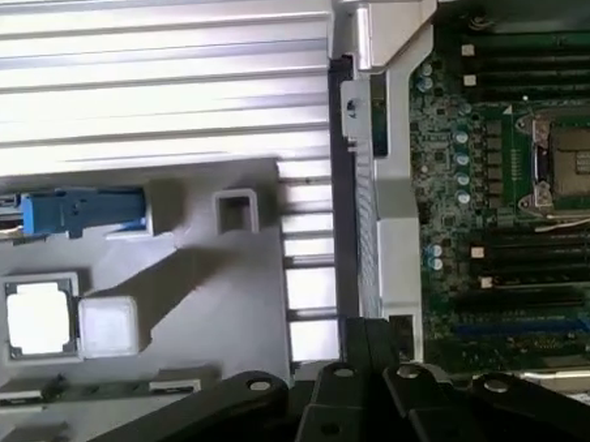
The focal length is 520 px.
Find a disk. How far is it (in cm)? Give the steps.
Position in the image: (82, 213)
Edge pixels: (82, 187), (84, 229)
Span in the image = sqrt((84 - 82)^2 + (229 - 187)^2) = 42 px
Real span ≈ 2.2 cm
Distance = focal length * real span / span in the image = 520 * 2.2 / 42 = 27.2 cm
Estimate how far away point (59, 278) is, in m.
0.357
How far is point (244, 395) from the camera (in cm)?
9.7
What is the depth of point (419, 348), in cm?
21.0
